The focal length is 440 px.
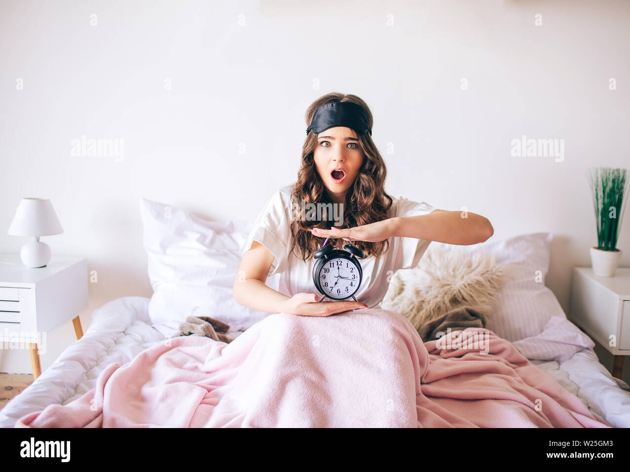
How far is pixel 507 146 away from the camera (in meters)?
2.06

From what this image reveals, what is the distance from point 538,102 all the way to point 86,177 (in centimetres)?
218

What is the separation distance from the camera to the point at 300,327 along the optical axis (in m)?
1.17

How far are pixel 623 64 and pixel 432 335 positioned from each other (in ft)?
4.96

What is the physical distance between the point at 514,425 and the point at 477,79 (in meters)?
1.52

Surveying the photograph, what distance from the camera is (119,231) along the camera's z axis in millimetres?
2227

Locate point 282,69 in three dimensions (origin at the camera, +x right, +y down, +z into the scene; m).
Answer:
(-0.15, -0.77, 2.07)

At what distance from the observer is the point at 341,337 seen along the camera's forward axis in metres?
1.16

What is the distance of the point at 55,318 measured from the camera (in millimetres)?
1956

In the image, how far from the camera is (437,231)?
1.34 meters

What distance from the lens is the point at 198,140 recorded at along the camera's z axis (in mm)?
2143

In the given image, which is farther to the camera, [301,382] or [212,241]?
[212,241]

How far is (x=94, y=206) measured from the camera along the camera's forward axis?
221 cm

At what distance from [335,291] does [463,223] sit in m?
0.45

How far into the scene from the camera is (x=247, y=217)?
218 centimetres

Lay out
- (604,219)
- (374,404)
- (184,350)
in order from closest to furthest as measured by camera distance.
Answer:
(374,404) → (184,350) → (604,219)

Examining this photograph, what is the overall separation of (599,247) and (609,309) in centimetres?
31

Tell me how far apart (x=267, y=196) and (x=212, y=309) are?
0.62m

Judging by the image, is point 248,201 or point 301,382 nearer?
point 301,382

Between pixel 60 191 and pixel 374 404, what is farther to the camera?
pixel 60 191

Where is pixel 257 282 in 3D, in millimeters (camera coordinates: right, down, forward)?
(-176, 144, 1370)

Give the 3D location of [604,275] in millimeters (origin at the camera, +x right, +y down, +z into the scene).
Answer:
(1294, 178, 1980)

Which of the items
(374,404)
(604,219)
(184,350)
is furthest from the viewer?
(604,219)
